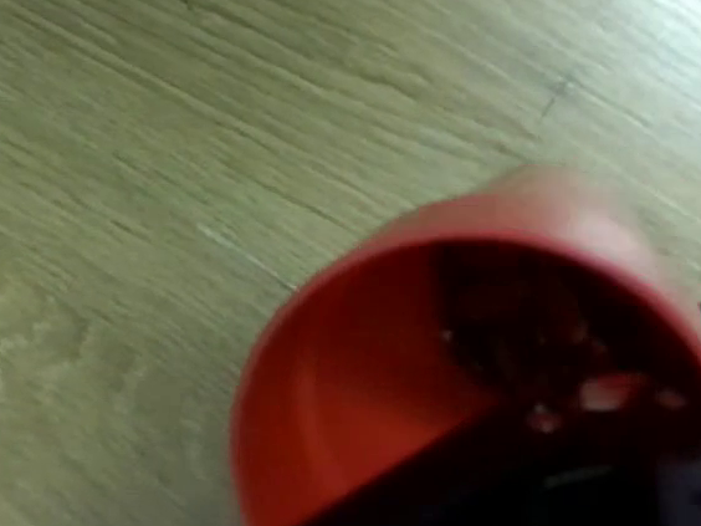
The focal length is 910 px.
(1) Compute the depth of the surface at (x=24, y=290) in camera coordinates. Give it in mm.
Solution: 259 mm.
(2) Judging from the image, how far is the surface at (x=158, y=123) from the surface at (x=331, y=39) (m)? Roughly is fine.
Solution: Best guess: 0.05 m.
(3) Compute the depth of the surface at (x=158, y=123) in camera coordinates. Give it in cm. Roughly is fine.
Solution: Somewhere near 25 cm.
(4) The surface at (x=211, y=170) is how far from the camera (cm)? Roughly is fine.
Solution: Around 25 cm.
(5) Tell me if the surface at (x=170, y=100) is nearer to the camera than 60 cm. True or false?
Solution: True
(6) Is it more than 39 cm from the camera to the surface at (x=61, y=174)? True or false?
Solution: False
